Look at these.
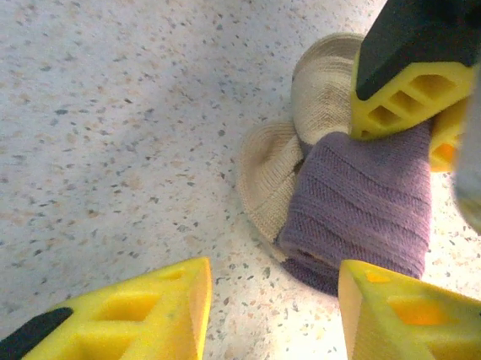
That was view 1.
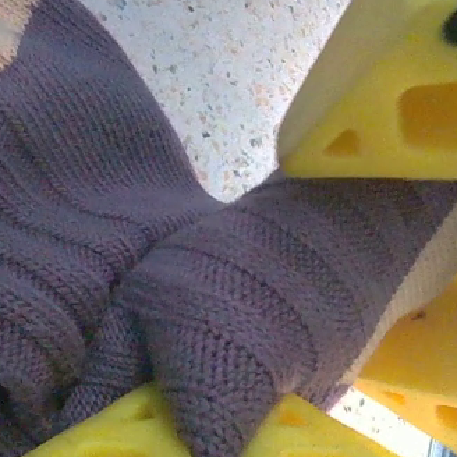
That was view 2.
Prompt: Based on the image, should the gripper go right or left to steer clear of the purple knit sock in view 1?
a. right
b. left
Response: b

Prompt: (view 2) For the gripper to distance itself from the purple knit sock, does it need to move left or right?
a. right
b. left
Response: a

